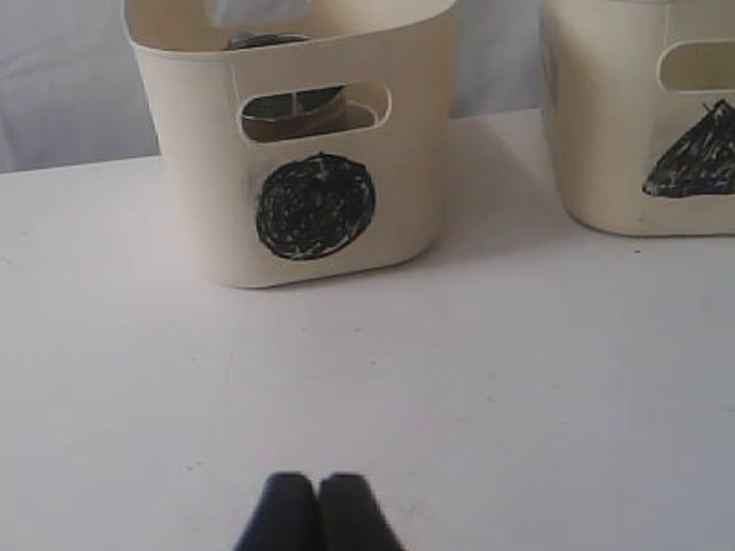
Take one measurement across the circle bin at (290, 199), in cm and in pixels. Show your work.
Real span ≈ 15.9 cm
Edges: (157, 131), (450, 91)
Span in pixels = √((450 − 157)² + (131 − 91)²) = 296 px
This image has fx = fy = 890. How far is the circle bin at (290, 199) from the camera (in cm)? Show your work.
Depth = focal length × real span / span in pixels = 890 × 15.9 / 296 = 47.8 cm
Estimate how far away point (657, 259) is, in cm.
51.5
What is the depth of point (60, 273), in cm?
56.7
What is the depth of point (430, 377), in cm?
44.1
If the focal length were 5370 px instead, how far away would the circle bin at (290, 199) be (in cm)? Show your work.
Depth = focal length × real span / span in pixels = 5370 × 15.9 / 296 = 288.5 cm
